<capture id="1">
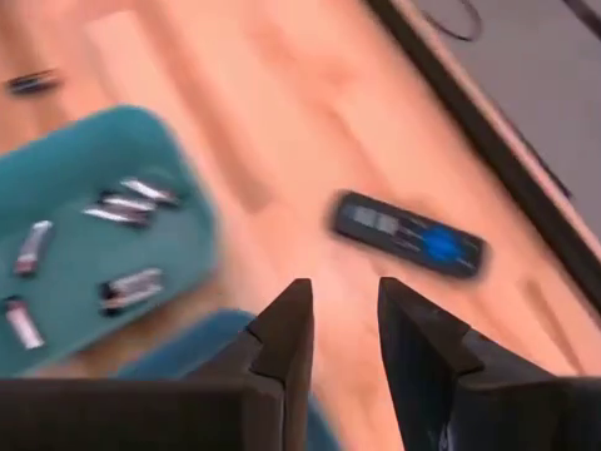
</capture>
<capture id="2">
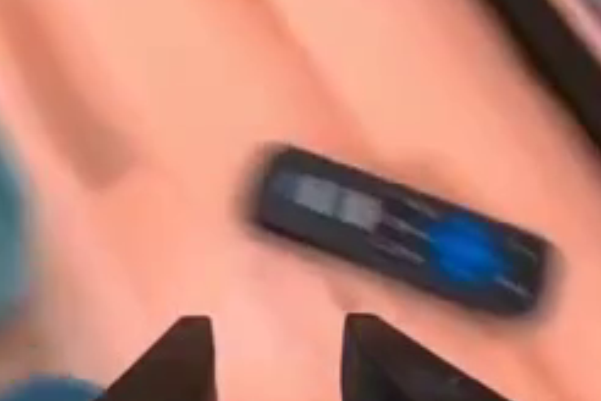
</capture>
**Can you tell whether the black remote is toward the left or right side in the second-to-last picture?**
right

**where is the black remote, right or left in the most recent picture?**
right

